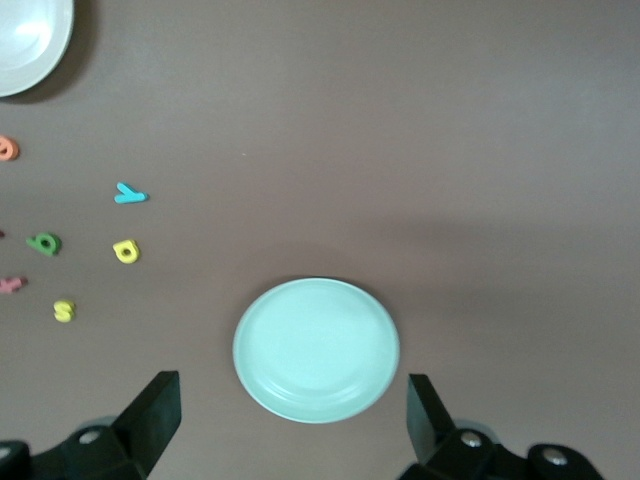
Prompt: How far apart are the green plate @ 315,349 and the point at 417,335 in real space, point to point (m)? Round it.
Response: 0.13 meters

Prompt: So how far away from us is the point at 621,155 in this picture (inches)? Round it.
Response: 17 inches

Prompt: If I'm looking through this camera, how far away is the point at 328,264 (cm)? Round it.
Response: 47 centimeters

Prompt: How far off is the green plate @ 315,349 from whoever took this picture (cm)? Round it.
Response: 49 centimeters

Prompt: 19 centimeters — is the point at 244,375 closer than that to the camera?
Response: Nope

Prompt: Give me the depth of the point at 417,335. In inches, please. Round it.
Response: 19 inches

